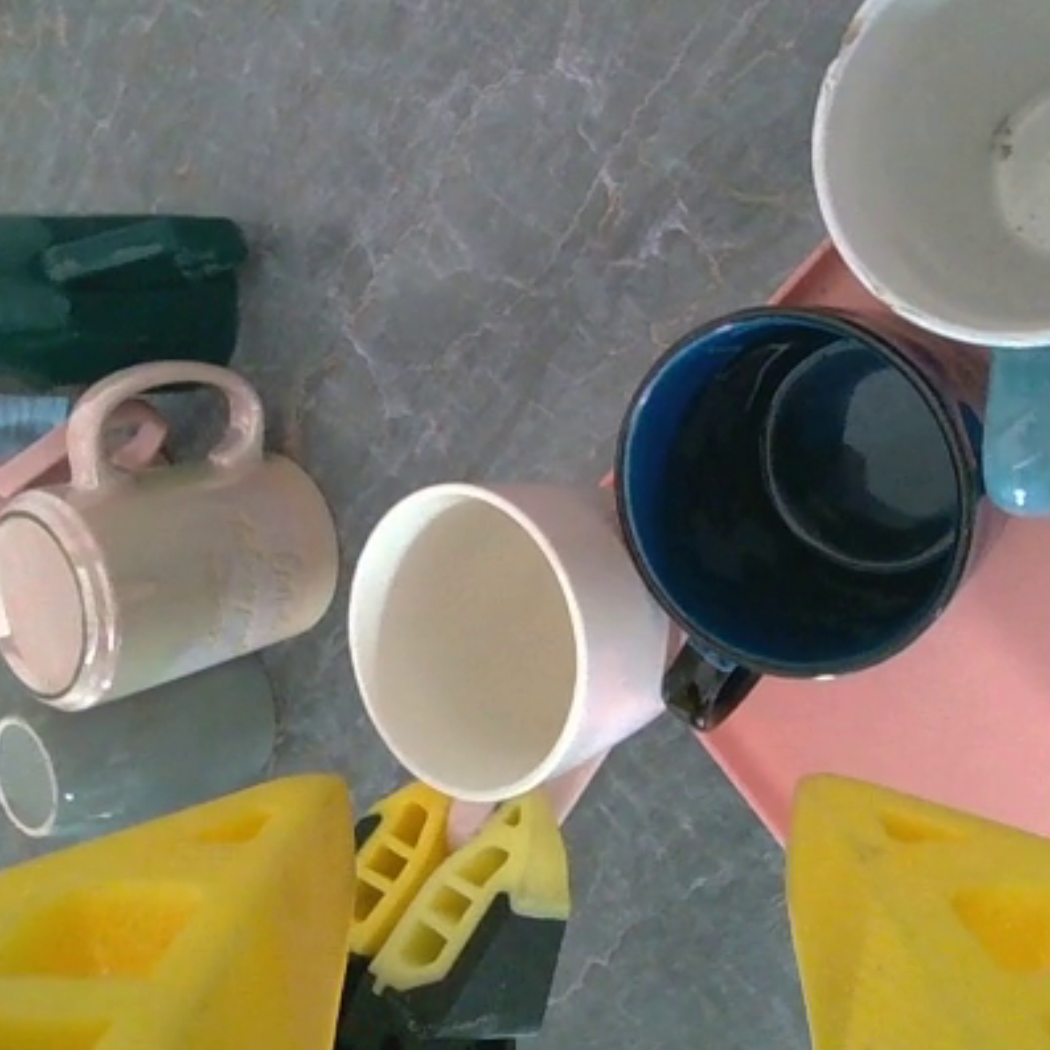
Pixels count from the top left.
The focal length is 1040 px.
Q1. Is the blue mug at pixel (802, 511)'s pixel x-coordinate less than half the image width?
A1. no

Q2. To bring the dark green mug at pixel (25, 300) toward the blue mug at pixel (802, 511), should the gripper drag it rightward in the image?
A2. yes

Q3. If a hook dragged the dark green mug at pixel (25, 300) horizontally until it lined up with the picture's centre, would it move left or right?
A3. right

